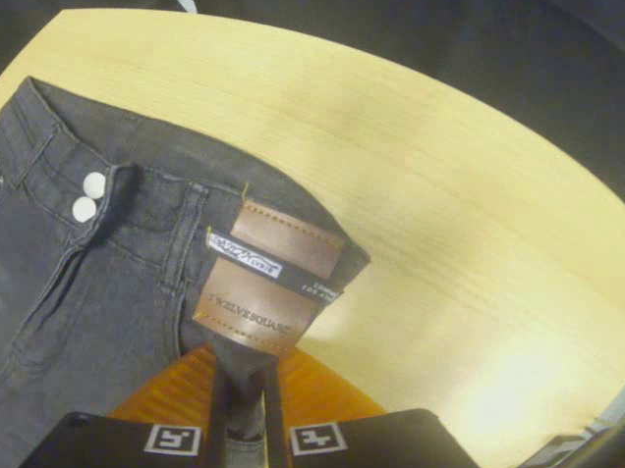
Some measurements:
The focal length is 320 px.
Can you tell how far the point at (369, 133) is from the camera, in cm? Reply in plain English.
The point at (369, 133) lies at roughly 17.6 cm from the camera.

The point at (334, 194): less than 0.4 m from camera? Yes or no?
Yes.

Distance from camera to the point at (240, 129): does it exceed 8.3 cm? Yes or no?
Yes.

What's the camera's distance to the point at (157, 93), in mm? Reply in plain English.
The camera sees the point at (157, 93) at a depth of 184 mm.

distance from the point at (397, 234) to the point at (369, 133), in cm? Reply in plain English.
The Euclidean distance from the point at (397, 234) to the point at (369, 133) measures 6.6 cm.

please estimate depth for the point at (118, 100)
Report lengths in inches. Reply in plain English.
The camera is separated from the point at (118, 100) by 7.3 in.

